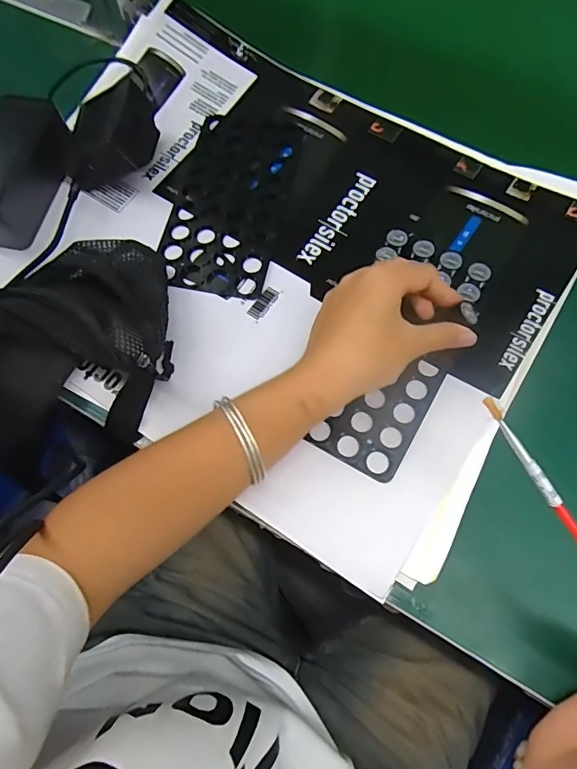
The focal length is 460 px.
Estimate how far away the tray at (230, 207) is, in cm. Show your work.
Edge pixels: (230, 117), (230, 298)
Real size ≈ 16.7 cm
Apparent size = 298 - 117 = 181 px
Depth = focal length × real size / apparent size = 460 × 16.7 / 181 = 42.4 cm
